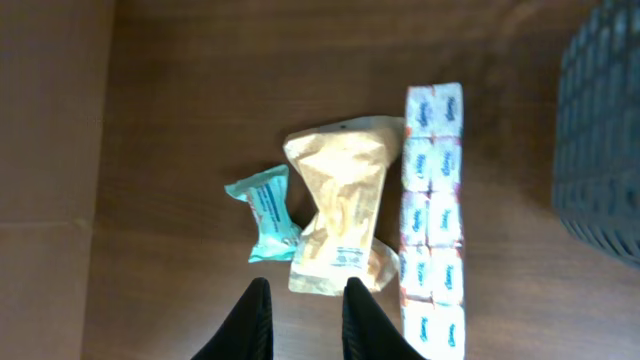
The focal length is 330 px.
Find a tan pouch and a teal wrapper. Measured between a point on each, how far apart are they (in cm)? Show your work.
Tan pouch: at (343, 153), depth ≈ 39.0 cm
Teal wrapper: at (258, 190), depth ≈ 40.2 cm
Difference in the image plane ≈ 11.3 cm
Depth difference = 40.2 − 39.0 = 1.2 cm
Total distance = √(difference in the image plane² + depth difference²) = √(11.3² + 1.2²) = 11.4 cm
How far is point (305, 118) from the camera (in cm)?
44.0
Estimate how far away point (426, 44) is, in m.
0.402
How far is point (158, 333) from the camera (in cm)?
48.2
